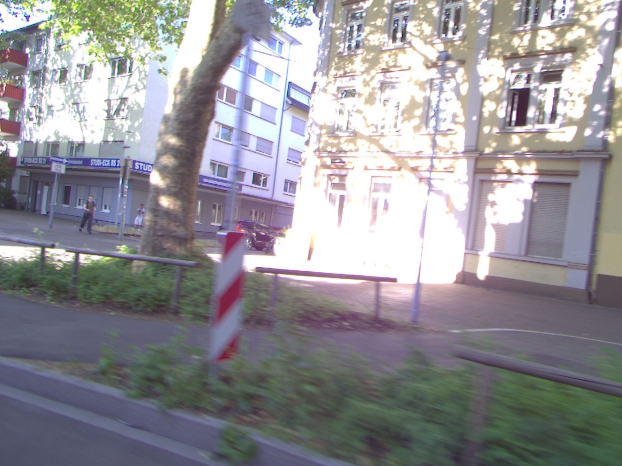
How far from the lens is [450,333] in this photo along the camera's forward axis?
7114 mm

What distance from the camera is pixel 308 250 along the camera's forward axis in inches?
793

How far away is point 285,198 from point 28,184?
2026 cm

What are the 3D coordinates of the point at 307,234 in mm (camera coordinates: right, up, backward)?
(-105, -65, -20022)

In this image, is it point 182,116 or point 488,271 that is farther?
point 488,271

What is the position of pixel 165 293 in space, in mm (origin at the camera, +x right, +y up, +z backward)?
(-2159, -884, -6903)

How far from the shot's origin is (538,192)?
48.2ft

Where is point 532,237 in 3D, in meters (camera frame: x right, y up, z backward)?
(7.69, -0.14, -14.74)

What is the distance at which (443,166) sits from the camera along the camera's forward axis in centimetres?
1674

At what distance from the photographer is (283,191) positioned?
4061 cm

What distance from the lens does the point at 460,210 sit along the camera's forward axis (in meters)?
16.1

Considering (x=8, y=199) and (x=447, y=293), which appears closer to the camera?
(x=447, y=293)

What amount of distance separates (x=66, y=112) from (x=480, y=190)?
32.4 meters

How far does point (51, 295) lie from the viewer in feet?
22.8

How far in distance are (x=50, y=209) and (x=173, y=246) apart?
31.8 meters

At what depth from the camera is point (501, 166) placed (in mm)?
15310

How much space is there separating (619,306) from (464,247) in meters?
5.24

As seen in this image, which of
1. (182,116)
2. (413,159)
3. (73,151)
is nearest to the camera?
(182,116)

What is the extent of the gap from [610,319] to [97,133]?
32.7 meters

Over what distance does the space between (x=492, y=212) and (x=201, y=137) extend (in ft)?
35.9

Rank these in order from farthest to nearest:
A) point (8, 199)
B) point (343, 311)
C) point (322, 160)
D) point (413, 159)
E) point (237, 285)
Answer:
point (8, 199), point (322, 160), point (413, 159), point (343, 311), point (237, 285)

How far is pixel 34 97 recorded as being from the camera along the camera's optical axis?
39.3 m

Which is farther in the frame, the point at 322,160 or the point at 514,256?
the point at 322,160
